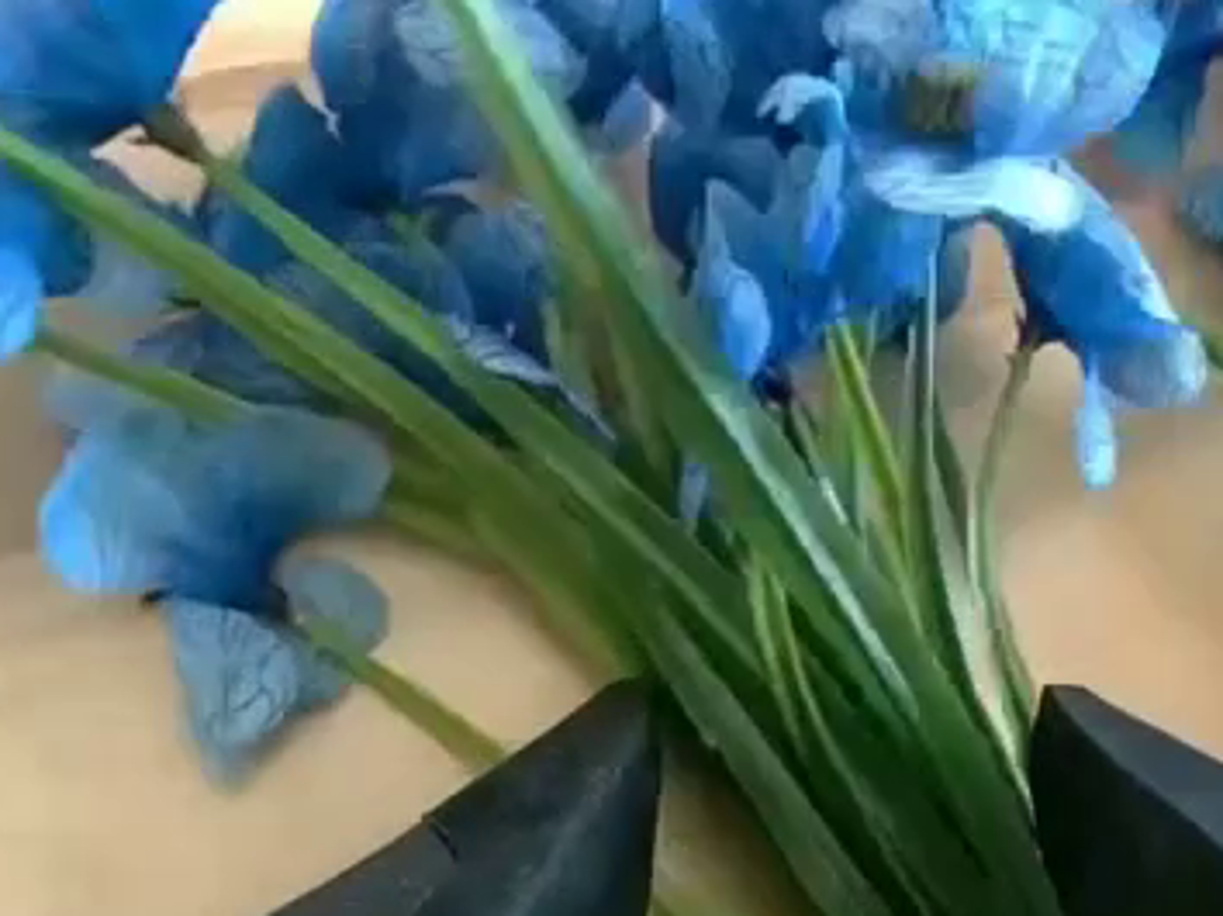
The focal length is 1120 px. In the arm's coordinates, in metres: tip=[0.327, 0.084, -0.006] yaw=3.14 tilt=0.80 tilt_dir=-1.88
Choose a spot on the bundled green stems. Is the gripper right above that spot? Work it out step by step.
Bundled green stems: pixel (872, 672)
Going straight down, the gripper lands at: (811, 738)
Error right in the image ≈ 0.001 m
Error up in the image ≈ 0.002 m
Image right, in the arm's axes = (cos(yaw), sin(yaw)) = (cos(3.14), sin(3.14)) = (-1.000, 0.002)
Image up, in the arm's axes = (-sin(yaw), cos(yaw)) = (-0.002, -1.000)
Move = error right × image right + error up × image up = 0.001 × (-1.000, 0.002) + 0.002 × (-0.002, -1.000) = (-0.001, -0.002) m
New position = tip + move = (0.327, 0.084) + (-0.001, -0.002) = (0.326, 0.082) m
Length of the move = √((-0.001)² + (-0.002)²) = 0.002 m
Lined up (within 0.02 m)? 0.002 < 0.02, so yes
